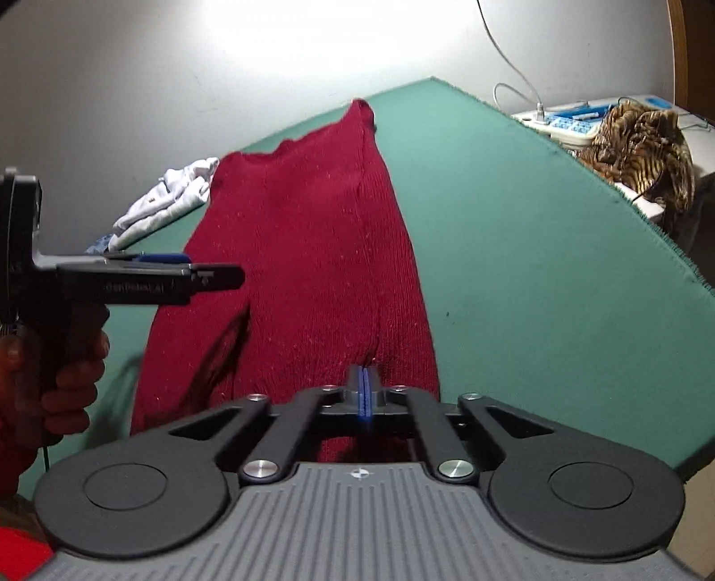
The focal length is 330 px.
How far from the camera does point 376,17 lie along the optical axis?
491mm

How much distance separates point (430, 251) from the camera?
10.24 inches

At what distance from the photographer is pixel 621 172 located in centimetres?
37.0

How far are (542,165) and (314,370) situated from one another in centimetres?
30.3

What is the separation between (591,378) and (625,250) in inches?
4.63

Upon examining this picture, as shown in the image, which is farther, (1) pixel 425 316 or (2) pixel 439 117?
(2) pixel 439 117

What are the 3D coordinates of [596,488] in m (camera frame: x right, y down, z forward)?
(0.045, 0.036, 0.045)

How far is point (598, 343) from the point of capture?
16.0 centimetres

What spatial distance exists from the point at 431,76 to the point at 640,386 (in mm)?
707

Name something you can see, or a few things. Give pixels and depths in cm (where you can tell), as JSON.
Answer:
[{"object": "table", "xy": [558, 250], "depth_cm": 21.7}, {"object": "white power strip", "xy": [567, 120]}, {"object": "tiger-striped cloth", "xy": [643, 143]}, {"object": "sweater", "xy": [312, 232]}]

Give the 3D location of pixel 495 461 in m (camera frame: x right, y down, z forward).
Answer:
(0.030, 0.037, 0.065)

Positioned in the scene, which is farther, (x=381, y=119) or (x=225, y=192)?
(x=381, y=119)

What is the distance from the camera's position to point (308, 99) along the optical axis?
603 mm

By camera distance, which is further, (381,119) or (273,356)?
(381,119)

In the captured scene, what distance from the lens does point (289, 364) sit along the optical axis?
7.54 inches

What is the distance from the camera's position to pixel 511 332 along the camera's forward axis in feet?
0.617

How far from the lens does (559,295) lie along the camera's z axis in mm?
192

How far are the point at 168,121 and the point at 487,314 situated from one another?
0.744 m
